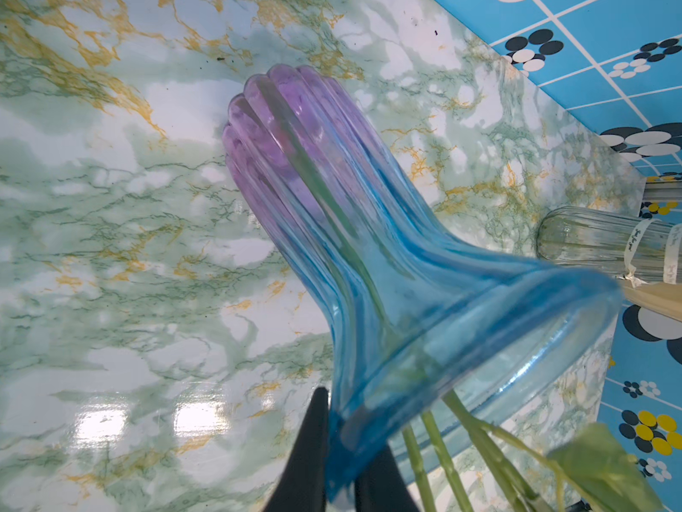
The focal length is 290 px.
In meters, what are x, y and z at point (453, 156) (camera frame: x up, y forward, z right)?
(0.118, 0.358, 0.142)

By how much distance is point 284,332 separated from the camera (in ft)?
0.93

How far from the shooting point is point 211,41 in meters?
0.21

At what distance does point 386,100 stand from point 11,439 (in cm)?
40.0

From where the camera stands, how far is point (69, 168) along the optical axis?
0.19m

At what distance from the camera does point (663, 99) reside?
40.1cm

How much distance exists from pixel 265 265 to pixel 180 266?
70mm

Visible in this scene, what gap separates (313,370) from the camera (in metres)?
0.31

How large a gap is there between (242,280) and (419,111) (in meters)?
0.26

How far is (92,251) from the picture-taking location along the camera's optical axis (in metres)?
0.20

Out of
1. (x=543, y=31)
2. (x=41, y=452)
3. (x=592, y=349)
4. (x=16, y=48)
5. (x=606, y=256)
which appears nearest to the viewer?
(x=16, y=48)

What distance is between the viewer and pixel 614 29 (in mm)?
308

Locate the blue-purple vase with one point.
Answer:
(355, 222)

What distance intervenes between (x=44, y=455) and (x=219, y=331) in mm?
136

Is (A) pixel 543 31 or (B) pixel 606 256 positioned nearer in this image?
(A) pixel 543 31

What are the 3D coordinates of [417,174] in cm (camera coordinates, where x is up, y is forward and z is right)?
(9.0, 33.5, 9.1)

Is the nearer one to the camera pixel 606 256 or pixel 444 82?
pixel 444 82

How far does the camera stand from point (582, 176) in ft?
1.69
